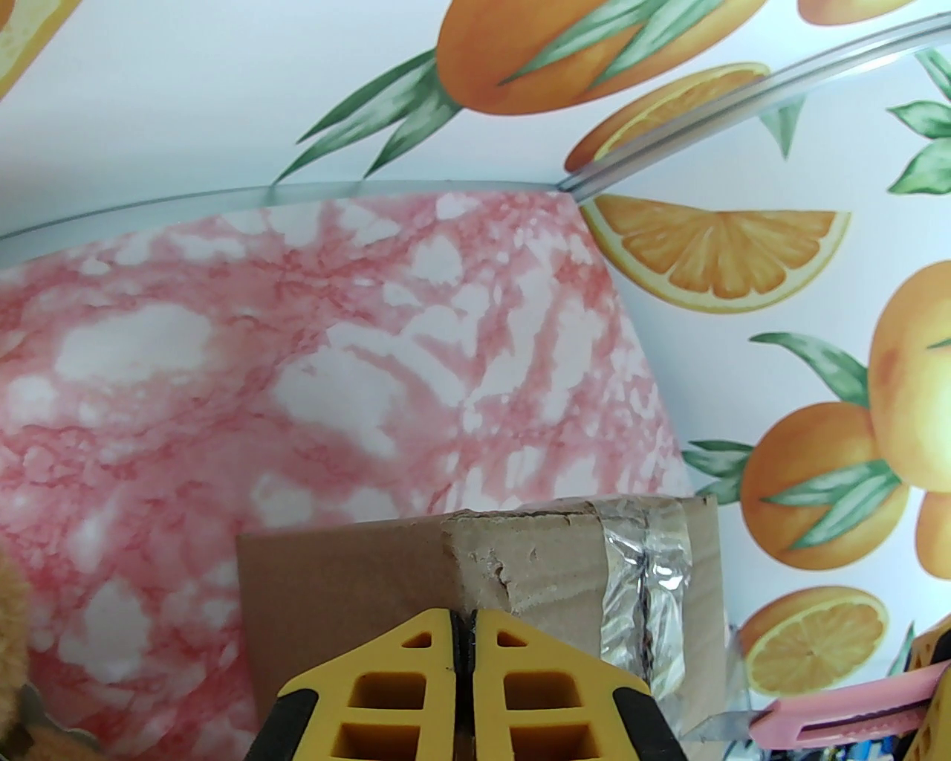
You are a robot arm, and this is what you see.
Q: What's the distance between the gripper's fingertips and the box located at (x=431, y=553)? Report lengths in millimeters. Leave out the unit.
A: 13
